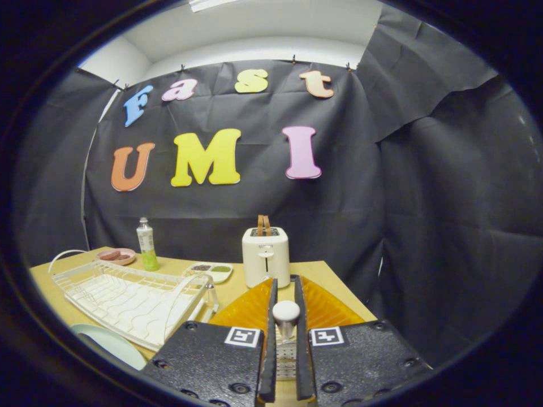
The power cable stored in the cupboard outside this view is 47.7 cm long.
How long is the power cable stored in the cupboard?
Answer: The power cable is 47.7 cm long.
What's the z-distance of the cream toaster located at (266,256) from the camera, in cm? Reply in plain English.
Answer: Approximately 42.1 centimeters.
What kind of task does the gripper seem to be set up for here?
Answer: It seems to be set up for a kitchen-style handling task at a table.
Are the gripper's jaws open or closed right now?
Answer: The jaws are partly open, with a white-topped object visible between them.
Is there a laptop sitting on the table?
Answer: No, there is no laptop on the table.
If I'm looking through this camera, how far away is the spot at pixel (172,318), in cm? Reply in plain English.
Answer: Looks like 25.1 centimeters.
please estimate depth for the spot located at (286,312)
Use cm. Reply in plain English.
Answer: Estimated at 8.3 centimeters.
